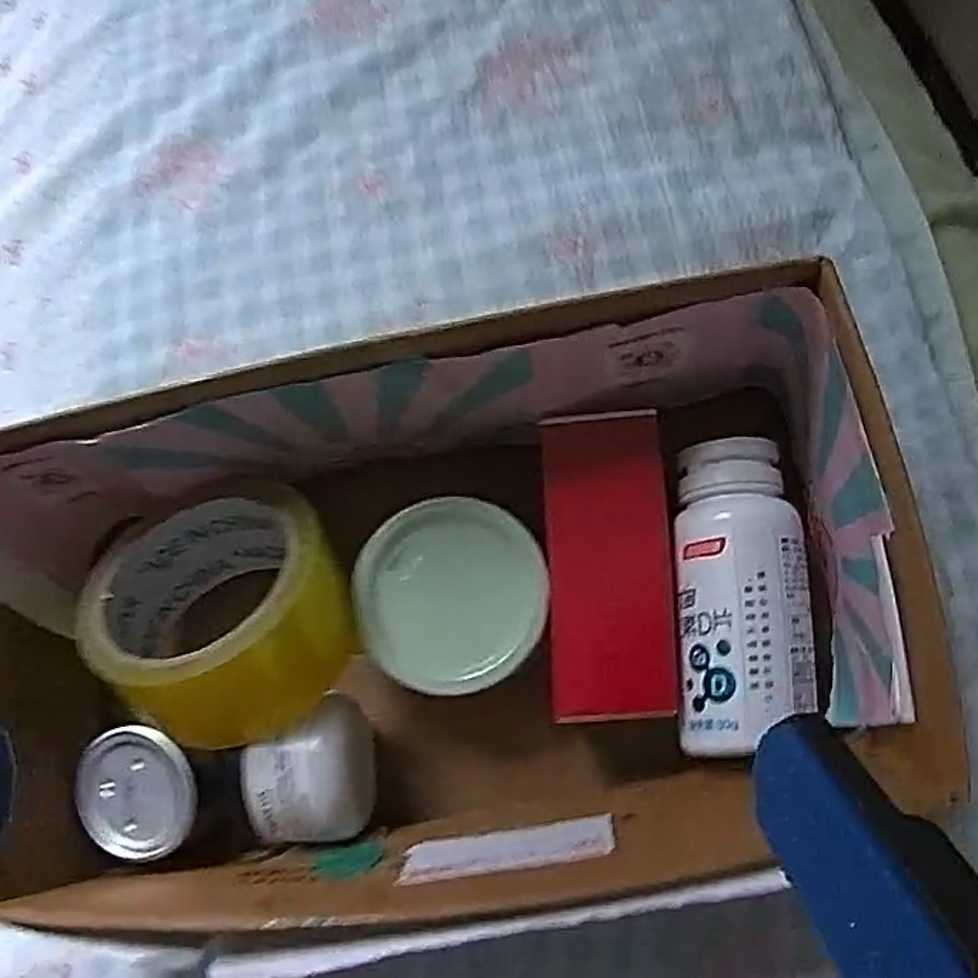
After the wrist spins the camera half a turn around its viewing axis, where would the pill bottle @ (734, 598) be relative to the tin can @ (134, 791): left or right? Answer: Left.
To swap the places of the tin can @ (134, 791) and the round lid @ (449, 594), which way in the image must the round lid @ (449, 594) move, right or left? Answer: Left.
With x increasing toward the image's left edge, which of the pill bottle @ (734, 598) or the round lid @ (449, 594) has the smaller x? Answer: The pill bottle.
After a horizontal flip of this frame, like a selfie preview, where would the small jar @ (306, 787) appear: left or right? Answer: Right.
